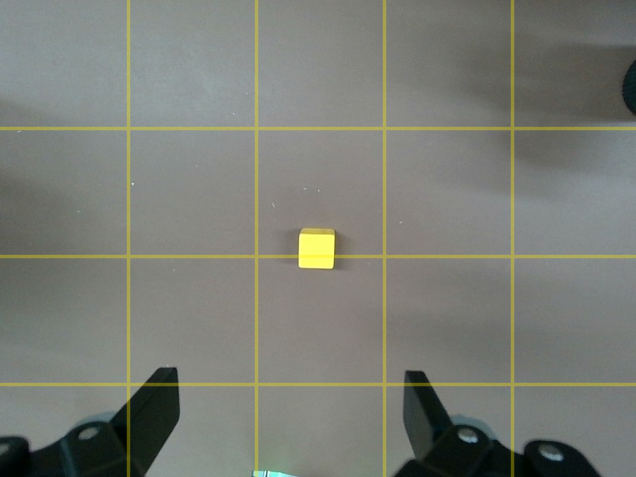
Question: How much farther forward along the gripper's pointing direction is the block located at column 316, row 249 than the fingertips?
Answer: approximately 382 mm

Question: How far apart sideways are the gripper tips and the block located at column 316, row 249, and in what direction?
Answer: right by 9 mm

